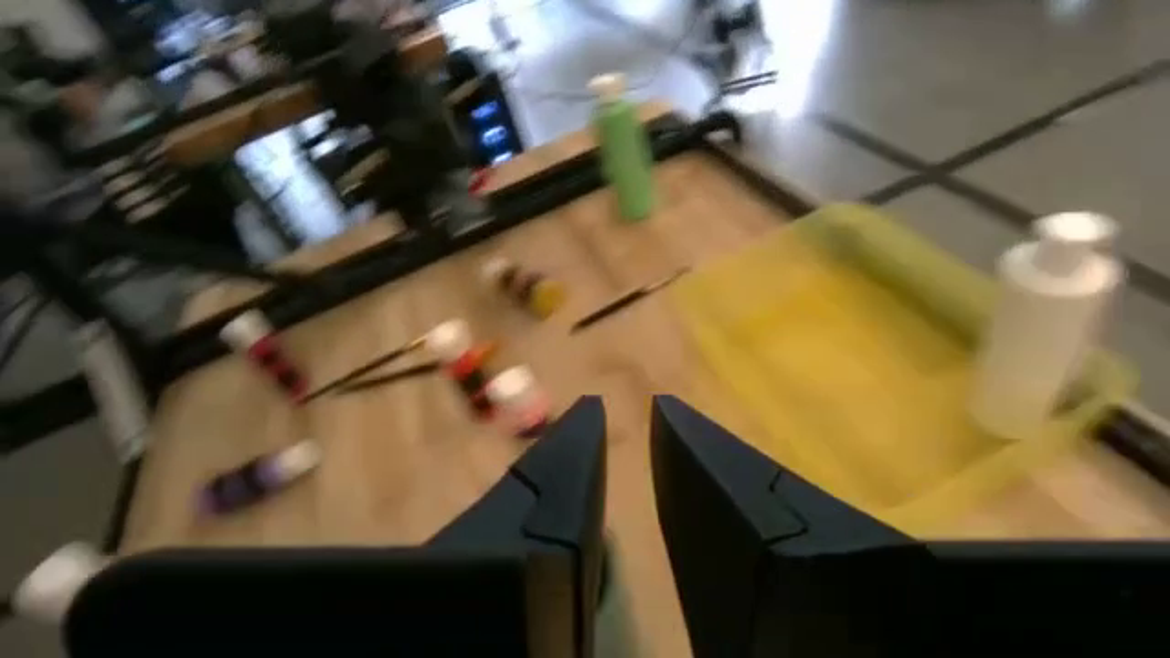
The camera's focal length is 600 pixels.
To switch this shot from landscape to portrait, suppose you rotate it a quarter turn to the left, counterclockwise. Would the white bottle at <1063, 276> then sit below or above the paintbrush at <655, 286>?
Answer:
above
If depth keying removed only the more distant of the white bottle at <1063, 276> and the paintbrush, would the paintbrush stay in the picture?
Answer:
no
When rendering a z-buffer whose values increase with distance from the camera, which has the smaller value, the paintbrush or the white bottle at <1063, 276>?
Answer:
the white bottle
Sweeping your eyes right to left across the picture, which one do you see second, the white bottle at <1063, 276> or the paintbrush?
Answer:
the paintbrush
